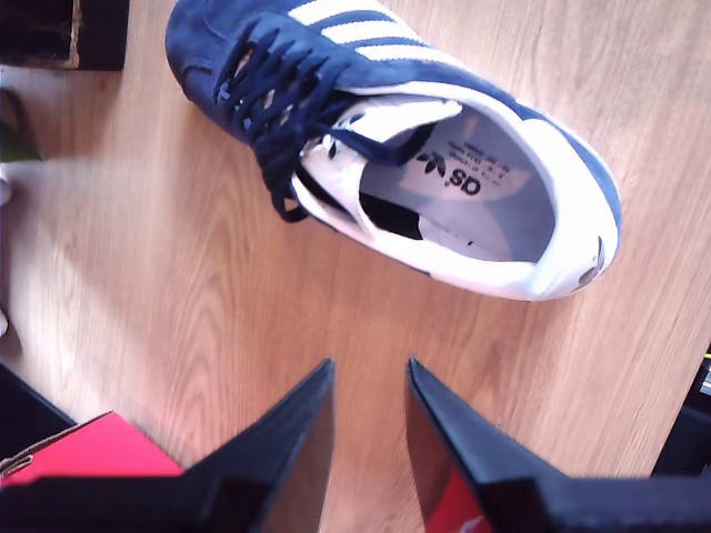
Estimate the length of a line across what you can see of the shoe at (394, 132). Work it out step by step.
Physical size ≈ 8.6 cm
Edges: (331, 226), (446, 55)
Apparent size = √((446 - 331)² + (226 - 55)²) = 206 px
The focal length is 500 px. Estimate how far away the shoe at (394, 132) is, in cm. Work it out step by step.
Depth = focal length · physical size / apparent size = 500 · 8.6 / 206 = 20.9 cm
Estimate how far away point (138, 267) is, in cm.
39.3
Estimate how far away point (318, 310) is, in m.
0.327
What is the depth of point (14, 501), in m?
0.054
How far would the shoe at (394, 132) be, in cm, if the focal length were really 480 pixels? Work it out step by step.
Depth = focal length · physical size / apparent size = 480 · 8.6 / 206 = 20.0 cm
